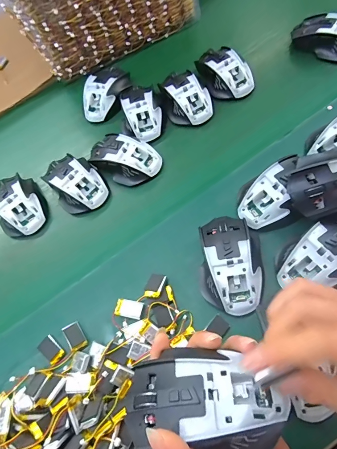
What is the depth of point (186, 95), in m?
0.496
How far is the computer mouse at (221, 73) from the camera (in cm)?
52.5
